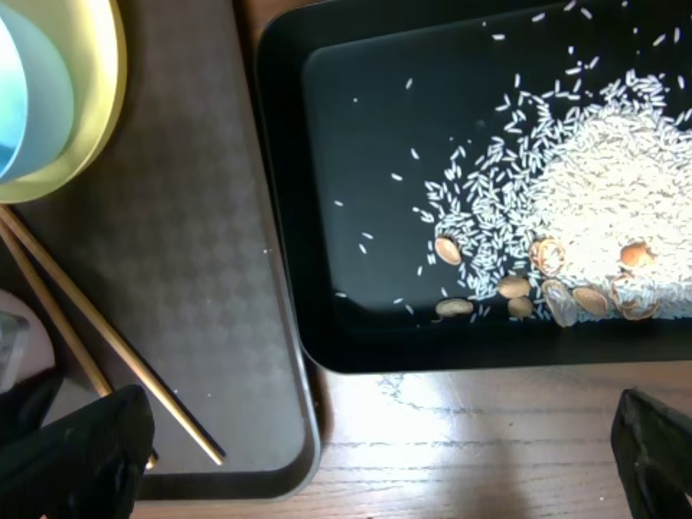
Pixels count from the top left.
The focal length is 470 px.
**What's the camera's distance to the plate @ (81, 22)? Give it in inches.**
10.8

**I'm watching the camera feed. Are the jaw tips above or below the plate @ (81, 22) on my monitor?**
below

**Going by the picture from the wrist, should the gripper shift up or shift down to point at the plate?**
up

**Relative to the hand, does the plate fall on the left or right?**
left

